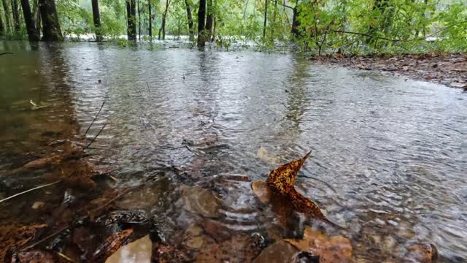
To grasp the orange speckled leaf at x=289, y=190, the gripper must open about 66 millimetres.
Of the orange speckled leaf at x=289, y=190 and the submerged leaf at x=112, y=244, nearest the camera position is the submerged leaf.
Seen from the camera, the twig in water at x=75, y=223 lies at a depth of 340 millimetres.
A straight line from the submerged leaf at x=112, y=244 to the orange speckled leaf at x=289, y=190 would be 205 millimetres long.
